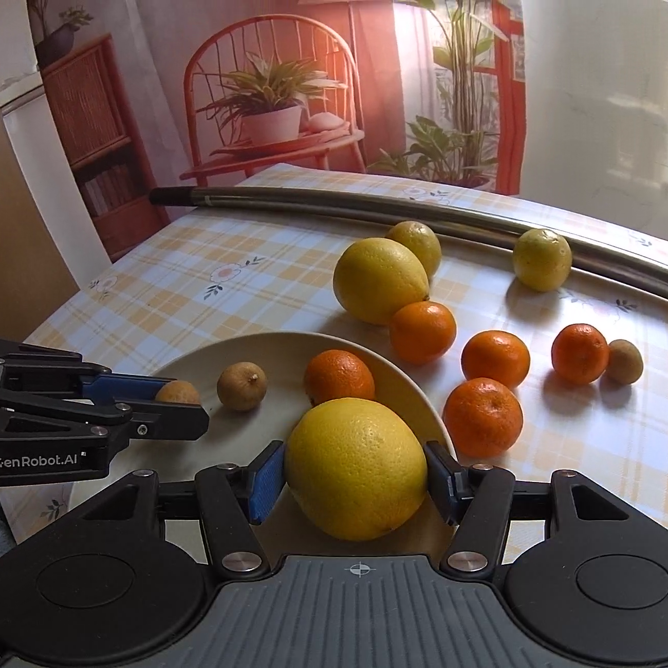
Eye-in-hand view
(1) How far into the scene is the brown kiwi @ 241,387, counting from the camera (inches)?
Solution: 8.0 in
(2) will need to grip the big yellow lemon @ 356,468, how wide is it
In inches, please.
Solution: 1.8 in
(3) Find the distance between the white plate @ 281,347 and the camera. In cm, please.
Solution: 22.2 cm
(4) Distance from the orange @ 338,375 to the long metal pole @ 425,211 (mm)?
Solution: 212 mm
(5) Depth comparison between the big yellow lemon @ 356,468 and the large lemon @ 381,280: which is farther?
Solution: The large lemon
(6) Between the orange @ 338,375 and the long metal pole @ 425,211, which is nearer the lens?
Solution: The orange
